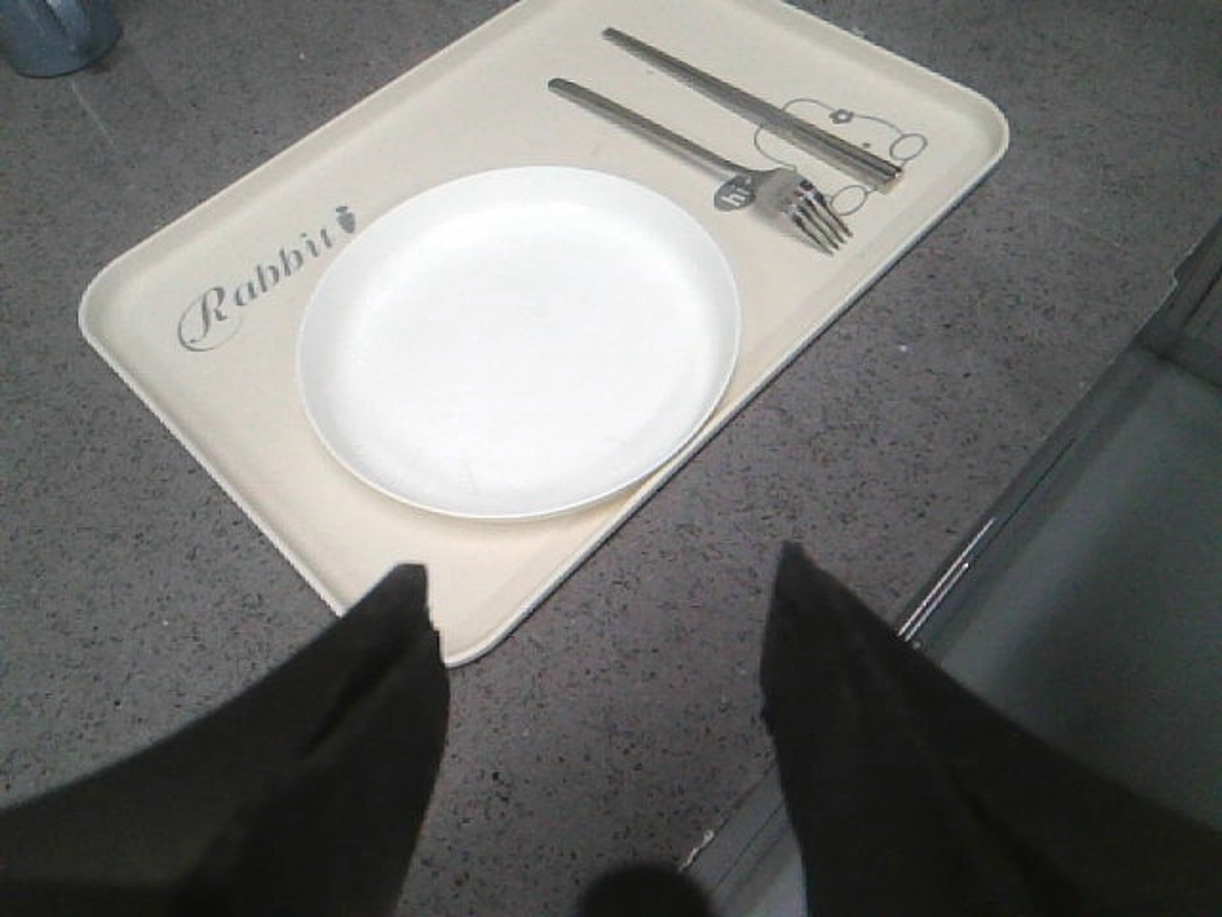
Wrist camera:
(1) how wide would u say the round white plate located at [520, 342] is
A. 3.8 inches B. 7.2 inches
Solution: B
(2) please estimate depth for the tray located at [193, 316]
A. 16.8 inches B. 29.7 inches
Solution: A
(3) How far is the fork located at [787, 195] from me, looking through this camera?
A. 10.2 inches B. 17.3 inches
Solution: B
